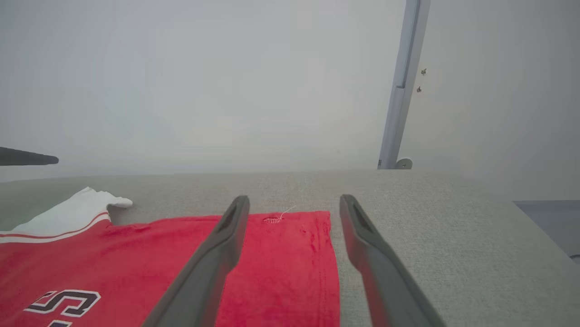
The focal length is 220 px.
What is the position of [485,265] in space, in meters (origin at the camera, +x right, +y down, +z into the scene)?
(0.203, 0.106, 0.222)

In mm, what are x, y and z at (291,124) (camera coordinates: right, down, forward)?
(4, -90, 538)

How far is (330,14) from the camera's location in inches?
16.44

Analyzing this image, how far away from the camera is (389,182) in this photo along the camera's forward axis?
0.356 metres

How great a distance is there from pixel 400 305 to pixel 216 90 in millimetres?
517

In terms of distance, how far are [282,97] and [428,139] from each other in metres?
0.389

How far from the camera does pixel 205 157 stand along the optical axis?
1.928 feet

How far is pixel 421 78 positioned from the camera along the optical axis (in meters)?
0.487

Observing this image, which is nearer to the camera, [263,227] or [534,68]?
[263,227]

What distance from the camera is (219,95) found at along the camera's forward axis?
0.502 meters

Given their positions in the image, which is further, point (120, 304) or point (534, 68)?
point (534, 68)

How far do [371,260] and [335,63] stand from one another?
0.461 metres

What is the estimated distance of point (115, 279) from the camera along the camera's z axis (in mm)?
225

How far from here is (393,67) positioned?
468 millimetres

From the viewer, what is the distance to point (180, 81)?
1.595 feet

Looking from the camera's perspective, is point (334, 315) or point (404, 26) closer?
point (334, 315)

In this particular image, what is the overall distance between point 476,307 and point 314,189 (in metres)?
0.221

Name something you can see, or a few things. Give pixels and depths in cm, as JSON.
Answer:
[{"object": "pale wall", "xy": [181, 81], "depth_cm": 48.7}, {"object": "red cloth", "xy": [281, 272], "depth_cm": 22.3}]
